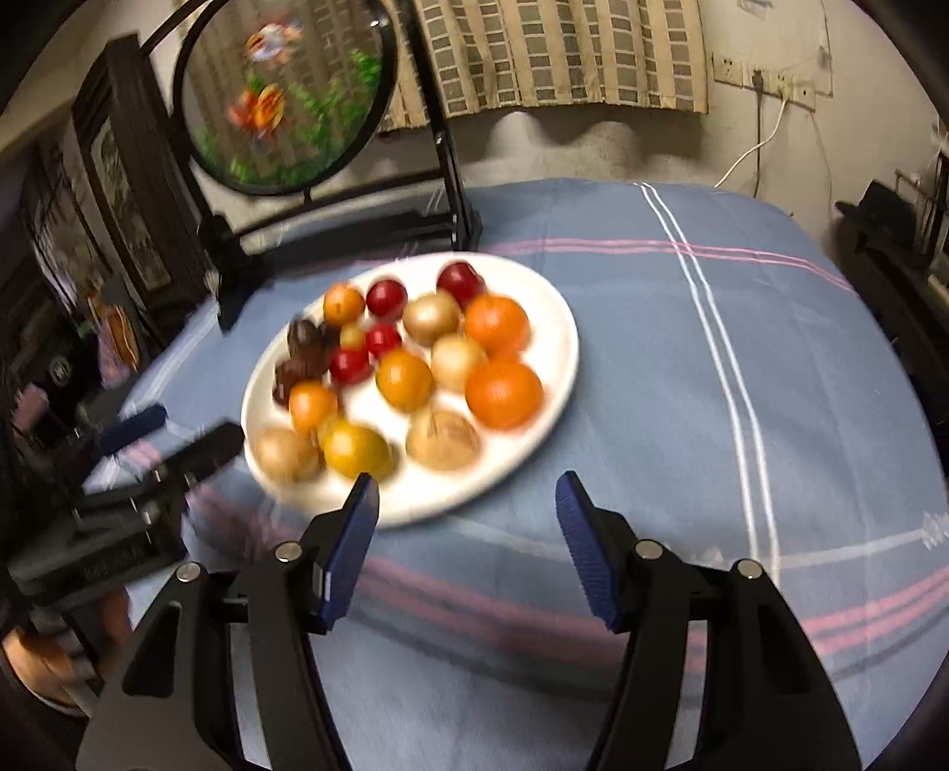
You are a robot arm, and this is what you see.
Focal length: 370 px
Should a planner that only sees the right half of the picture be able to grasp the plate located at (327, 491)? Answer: no
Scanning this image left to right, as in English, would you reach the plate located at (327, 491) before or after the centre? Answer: before
